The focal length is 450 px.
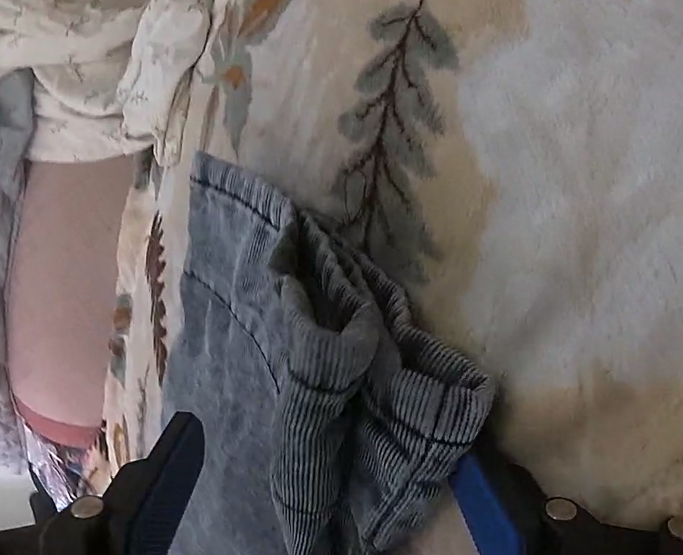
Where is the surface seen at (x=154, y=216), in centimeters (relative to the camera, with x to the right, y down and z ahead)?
(-18.5, -6.3, 41.0)

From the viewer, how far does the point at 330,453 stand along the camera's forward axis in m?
0.107

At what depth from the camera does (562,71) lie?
3.56 inches

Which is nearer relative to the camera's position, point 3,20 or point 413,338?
point 413,338

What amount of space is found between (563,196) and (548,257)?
0.014 metres

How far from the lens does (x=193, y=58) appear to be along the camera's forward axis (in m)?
0.323

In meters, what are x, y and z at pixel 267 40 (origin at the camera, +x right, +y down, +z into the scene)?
(-0.040, -0.136, 0.225)

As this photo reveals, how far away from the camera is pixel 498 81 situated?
10.7 centimetres

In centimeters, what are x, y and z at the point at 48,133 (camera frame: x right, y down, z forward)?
(-32.7, -16.9, 40.1)

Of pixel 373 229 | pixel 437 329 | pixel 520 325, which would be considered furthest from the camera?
pixel 373 229

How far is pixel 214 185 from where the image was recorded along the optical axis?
0.185m

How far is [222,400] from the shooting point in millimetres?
198

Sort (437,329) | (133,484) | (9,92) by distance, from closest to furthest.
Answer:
(133,484) < (437,329) < (9,92)

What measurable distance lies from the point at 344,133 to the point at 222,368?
11.7 centimetres

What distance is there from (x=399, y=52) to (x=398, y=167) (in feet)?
0.142

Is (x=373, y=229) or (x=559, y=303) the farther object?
(x=373, y=229)

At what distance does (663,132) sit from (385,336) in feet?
0.273

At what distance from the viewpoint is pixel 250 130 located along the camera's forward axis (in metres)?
0.232

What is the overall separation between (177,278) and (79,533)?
27.2cm

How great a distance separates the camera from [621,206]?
7.9 cm

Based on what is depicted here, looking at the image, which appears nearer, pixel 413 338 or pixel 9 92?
pixel 413 338

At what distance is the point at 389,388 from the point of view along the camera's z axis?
0.103 m
